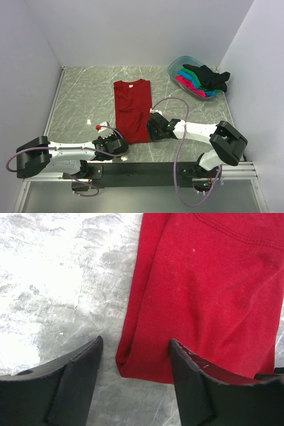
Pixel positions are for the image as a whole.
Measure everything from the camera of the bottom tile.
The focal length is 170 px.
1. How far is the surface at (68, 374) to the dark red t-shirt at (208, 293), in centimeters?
roughly 14.1 centimeters
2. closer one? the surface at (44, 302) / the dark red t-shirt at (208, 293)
The surface at (44, 302) is closer.
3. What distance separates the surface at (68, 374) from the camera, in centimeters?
It's 8.3 centimeters away.
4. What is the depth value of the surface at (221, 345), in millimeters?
Maybe 181 millimeters.
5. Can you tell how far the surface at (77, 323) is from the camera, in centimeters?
Around 14.6 centimeters.
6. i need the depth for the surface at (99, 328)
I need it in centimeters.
The depth is 15.3 centimeters.
